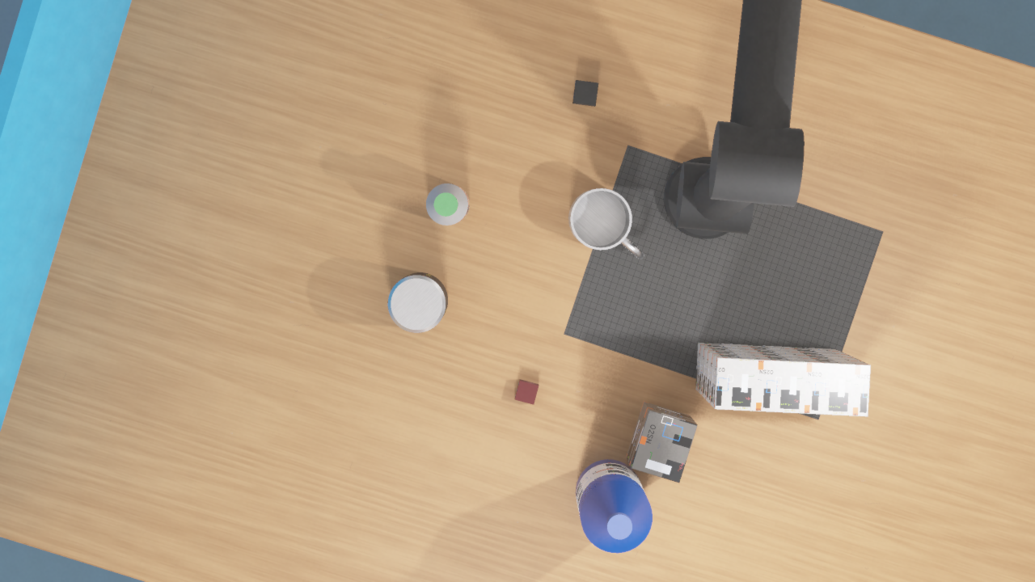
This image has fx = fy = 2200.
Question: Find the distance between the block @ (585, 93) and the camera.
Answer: 2.87 metres

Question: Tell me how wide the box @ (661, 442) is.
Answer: 0.08 metres

